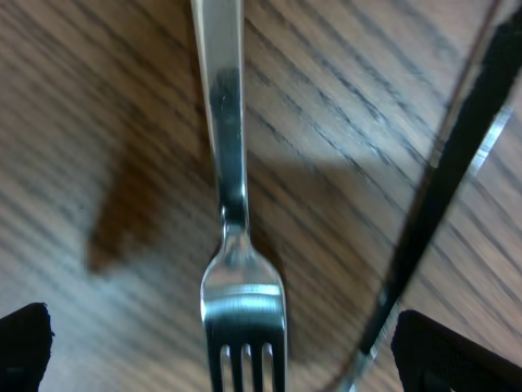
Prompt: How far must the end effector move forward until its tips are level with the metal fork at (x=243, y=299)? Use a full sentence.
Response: In the gripper's forward direction, the gap from the tips to the metal fork at (x=243, y=299) measures 0.012 meters.

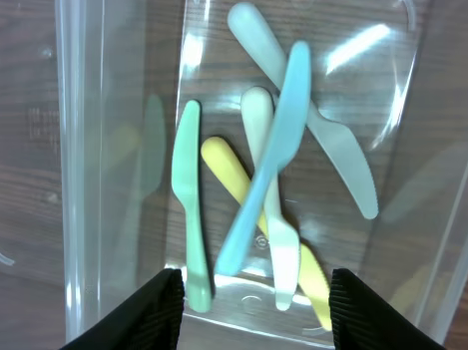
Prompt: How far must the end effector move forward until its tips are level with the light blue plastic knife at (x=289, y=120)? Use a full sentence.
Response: In the gripper's forward direction, the gap from the tips to the light blue plastic knife at (x=289, y=120) measures 0.144 meters.

